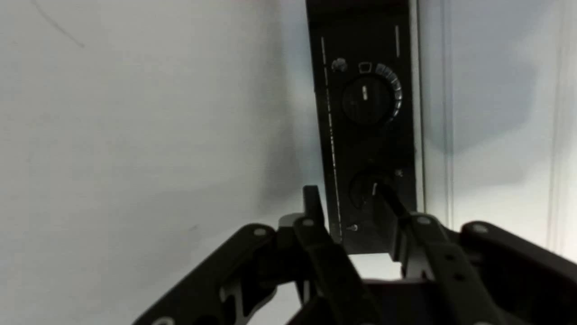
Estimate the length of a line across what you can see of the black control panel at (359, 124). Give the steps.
True span ≈ 4.9 cm
Edges: (319, 128), (413, 121)
Span in pixels = √((413 − 319)² + (128 − 121)²) = 94 px
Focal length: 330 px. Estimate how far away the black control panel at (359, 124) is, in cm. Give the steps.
Depth = focal length × true span ÷ span in pixels = 330 × 4.9 ÷ 94 = 17.2 cm
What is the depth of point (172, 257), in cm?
12.3
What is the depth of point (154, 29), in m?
0.114
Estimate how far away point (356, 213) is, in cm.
18.7
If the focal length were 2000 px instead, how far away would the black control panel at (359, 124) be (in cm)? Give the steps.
Depth = focal length × true span ÷ span in pixels = 2000 × 4.9 ÷ 94 = 104.3 cm
